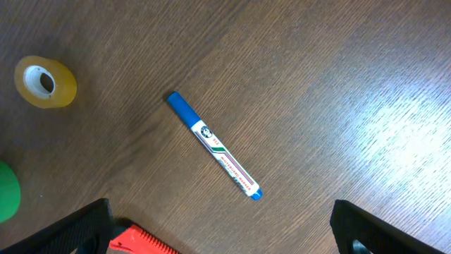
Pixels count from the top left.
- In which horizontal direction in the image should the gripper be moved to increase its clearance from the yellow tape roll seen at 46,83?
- Right.
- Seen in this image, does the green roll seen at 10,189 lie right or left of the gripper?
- Left.
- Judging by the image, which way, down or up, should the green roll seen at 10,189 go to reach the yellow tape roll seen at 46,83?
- Up.
